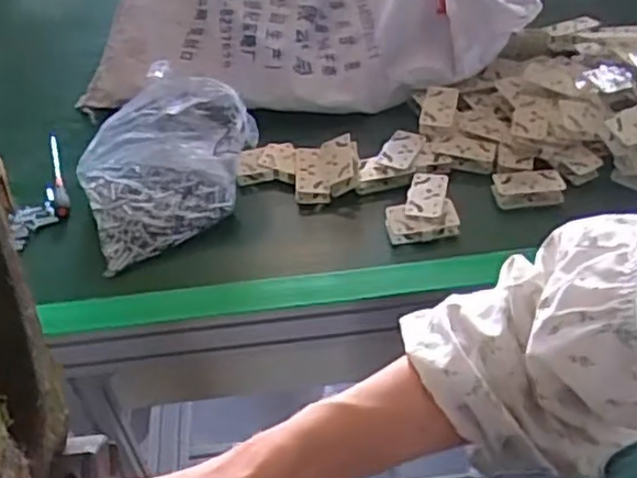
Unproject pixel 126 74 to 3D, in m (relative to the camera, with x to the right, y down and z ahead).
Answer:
(-0.285, -0.245, 1.044)

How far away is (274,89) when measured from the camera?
0.985m

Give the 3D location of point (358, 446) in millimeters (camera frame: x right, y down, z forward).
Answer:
(21, 111, 389)

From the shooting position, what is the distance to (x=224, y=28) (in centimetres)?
99.9

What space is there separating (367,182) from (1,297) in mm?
665

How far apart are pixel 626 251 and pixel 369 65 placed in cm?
69.5

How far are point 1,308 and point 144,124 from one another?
687 millimetres

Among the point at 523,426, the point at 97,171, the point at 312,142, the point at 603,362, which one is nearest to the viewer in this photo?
the point at 603,362

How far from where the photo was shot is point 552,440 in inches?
15.93

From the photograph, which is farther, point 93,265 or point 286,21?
point 286,21

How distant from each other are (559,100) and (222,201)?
43.9 cm

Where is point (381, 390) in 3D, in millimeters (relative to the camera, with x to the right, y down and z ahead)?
(34, 83, 396)

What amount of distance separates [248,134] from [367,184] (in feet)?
0.516

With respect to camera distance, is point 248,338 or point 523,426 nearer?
point 523,426

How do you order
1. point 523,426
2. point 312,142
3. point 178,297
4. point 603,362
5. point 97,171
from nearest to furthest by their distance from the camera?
1. point 603,362
2. point 523,426
3. point 178,297
4. point 97,171
5. point 312,142

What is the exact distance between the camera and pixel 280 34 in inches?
39.07

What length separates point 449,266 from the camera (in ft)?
2.542

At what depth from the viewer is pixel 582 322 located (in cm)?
35.7

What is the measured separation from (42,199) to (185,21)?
34.0 centimetres

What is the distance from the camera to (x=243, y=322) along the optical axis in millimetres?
773

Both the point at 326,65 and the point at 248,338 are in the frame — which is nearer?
the point at 248,338

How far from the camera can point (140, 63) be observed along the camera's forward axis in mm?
1047

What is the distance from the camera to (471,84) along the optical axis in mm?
997
